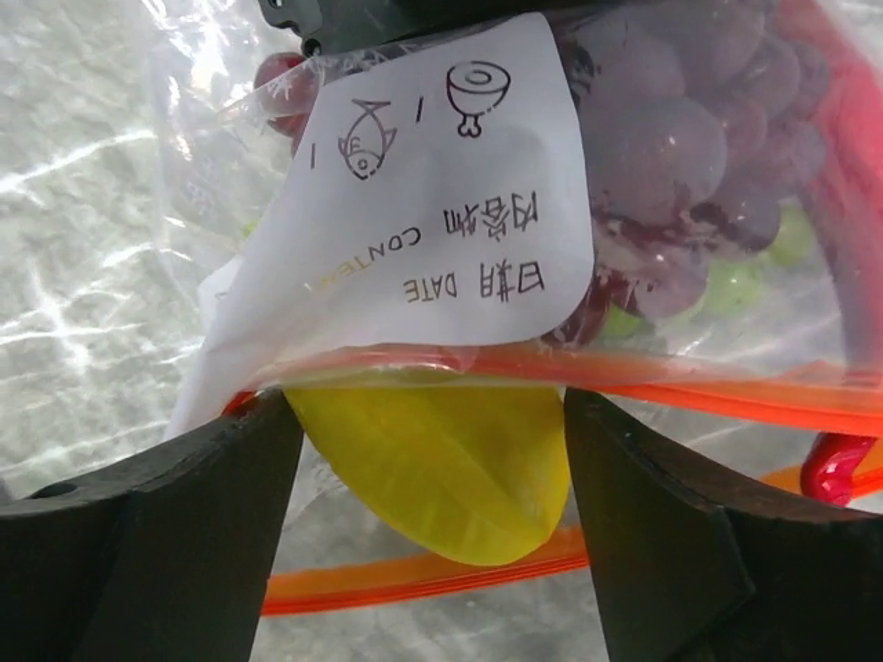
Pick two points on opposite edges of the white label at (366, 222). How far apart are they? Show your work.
Real size ≈ 5.4 cm
Edges: (332, 84), (396, 343)
Size in the image = √((396 − 332)² + (343 − 84)²) = 267 px
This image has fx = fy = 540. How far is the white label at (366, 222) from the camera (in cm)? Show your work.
Depth = focal length × real size ÷ size in the image = 540 × 5.4 ÷ 267 = 10.9 cm
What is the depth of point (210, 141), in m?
0.202
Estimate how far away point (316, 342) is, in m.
0.115
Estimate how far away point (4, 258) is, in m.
0.207
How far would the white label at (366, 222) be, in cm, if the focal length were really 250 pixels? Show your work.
Depth = focal length × real size ÷ size in the image = 250 × 5.4 ÷ 267 = 5.1 cm
